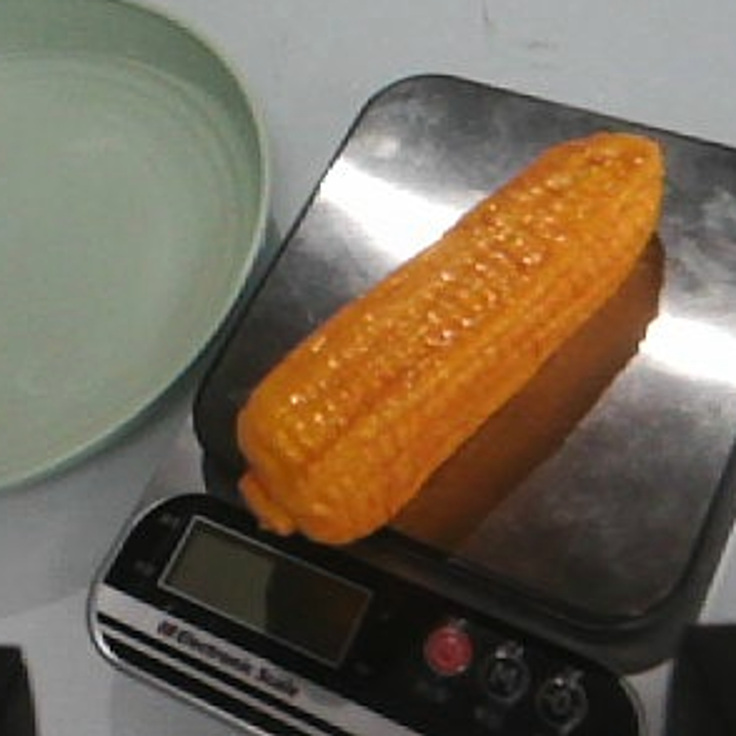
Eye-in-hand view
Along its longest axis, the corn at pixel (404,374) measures 13.6 centimetres.
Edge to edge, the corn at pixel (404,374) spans 4.1 centimetres.
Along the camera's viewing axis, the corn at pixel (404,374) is 28.5 centimetres out.
